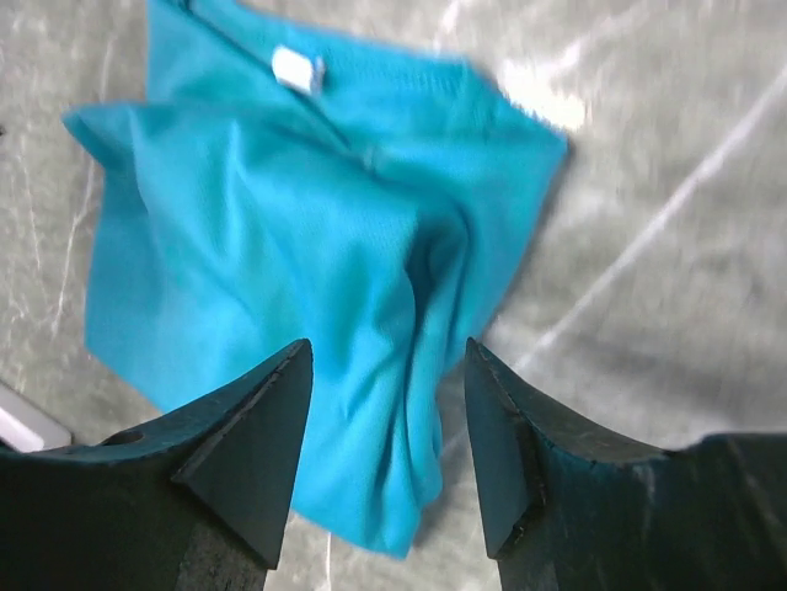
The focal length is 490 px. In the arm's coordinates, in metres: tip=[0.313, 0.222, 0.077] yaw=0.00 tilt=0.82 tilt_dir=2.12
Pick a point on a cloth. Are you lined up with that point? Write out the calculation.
Cloth: at (357, 216)
Where the gripper would land, going straight down: (438, 325)
Gap right in the picture ≈ -0.022 m
Gap up in the picture ≈ 0.041 m
Picture right, in the arm's axes = (cos(yaw), sin(yaw)) = (cos(0.00), sin(0.00)) = (1.000, 0.000)
Picture up, in the arm's axes = (-sin(yaw), cos(yaw)) = (0.000, 1.000)
Move = gap right × picture right + gap up × picture up = -0.022 × (1.000, 0.000) + 0.041 × (0.000, 1.000) = (-0.022, 0.041) m
New position = tip + move = (0.313, 0.222) + (-0.022, 0.041) = (0.291, 0.263) m
Distance to move = √((-0.022)² + 0.041²) = 0.047 m
Lined up (within 0.02 m)? 0.047 ≥ 0.02, so no
